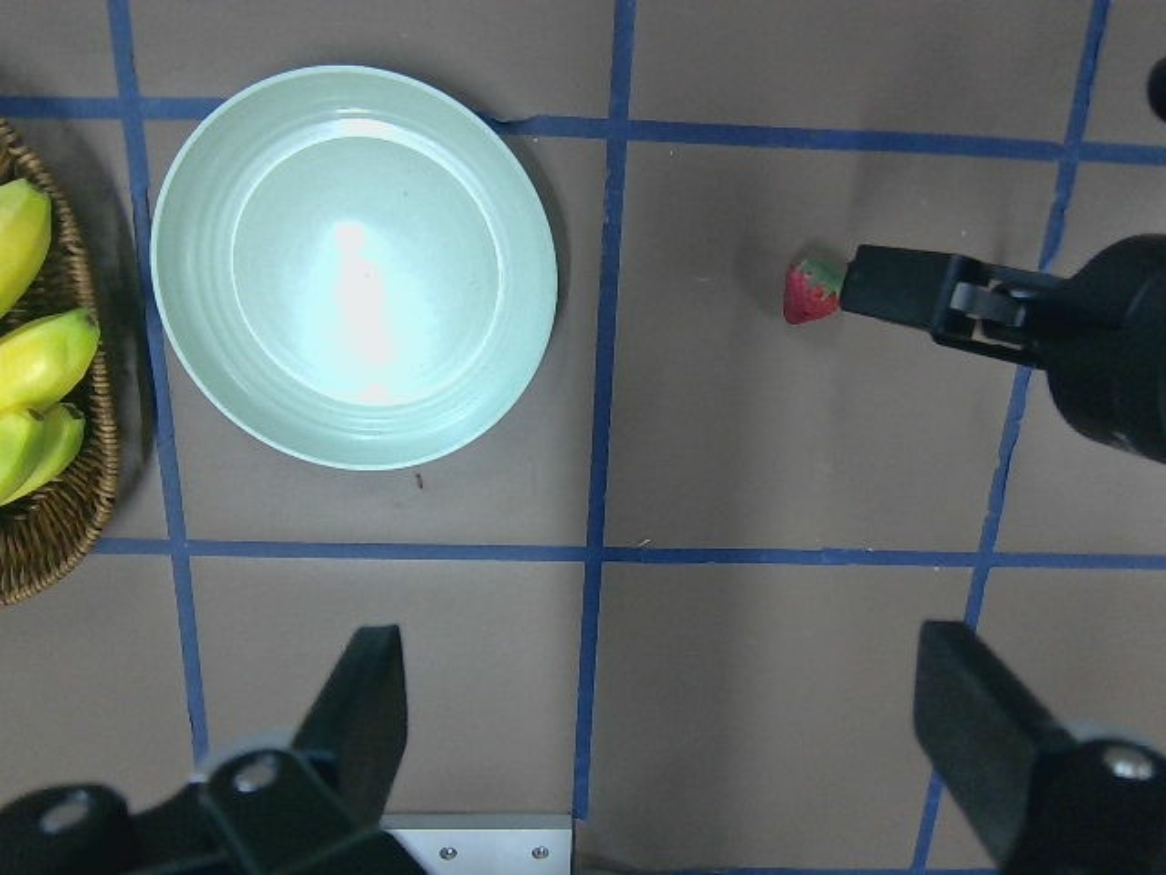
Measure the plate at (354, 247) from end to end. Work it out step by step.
Real size ≈ 19.5 cm
Endpoints: (152, 267), (554, 267)
Apparent size = 554 - 152 = 402 px
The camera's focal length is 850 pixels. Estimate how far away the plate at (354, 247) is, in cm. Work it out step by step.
Distance from the camera = focal length * real size / apparent size = 850 * 19.5 / 402 = 41.2 cm
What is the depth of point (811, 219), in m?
0.445
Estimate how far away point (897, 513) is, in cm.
50.3
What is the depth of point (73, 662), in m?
0.504
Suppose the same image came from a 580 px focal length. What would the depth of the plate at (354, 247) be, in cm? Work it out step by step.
Distance from the camera = focal length * real size / apparent size = 580 * 19.5 / 402 = 28.1 cm
